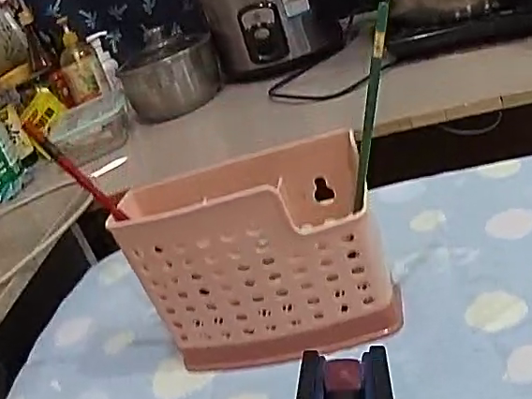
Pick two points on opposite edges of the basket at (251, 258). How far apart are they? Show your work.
Actual size ~ 15.8 cm
Opposite edges: (225, 163), (283, 361)
Size in the image = sqrt((283 - 225)**2 + (361 - 163)**2) = 206 px
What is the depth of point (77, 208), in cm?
70.5
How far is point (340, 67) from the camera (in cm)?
93.2
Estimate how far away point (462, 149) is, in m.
0.809
